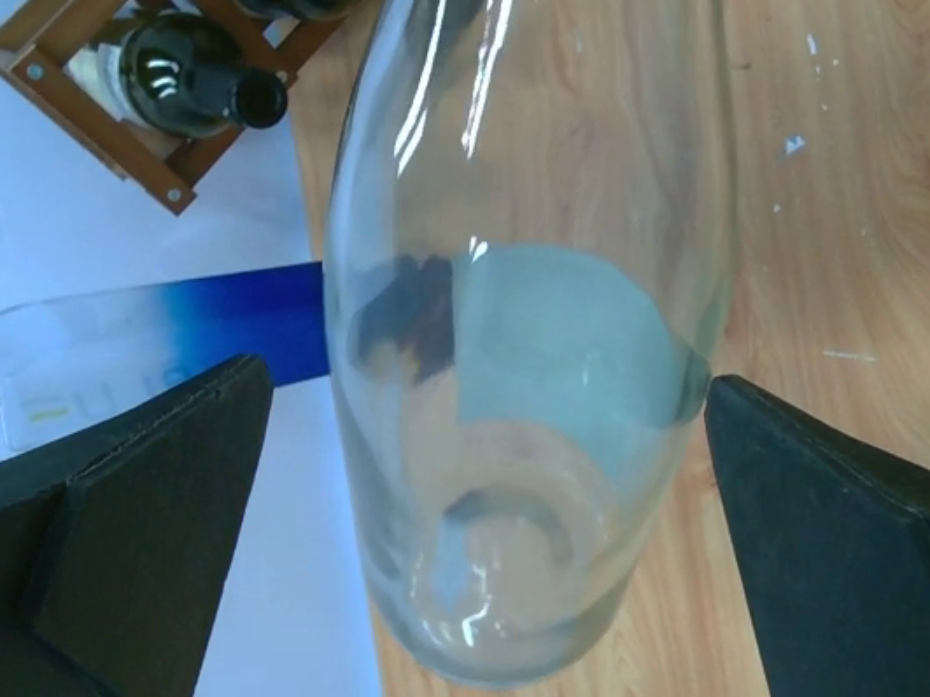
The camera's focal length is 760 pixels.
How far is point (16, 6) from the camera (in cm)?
58.9
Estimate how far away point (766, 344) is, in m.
0.352
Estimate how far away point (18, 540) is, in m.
0.072
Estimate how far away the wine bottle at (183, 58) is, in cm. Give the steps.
Physical span ~ 6.9 cm
Edges: (164, 132), (195, 17)
Apparent span = sqrt((195 - 164)**2 + (132 - 17)**2) = 119 px
Depth = focal length * physical span / apparent span = 760 * 6.9 / 119 = 44.1 cm
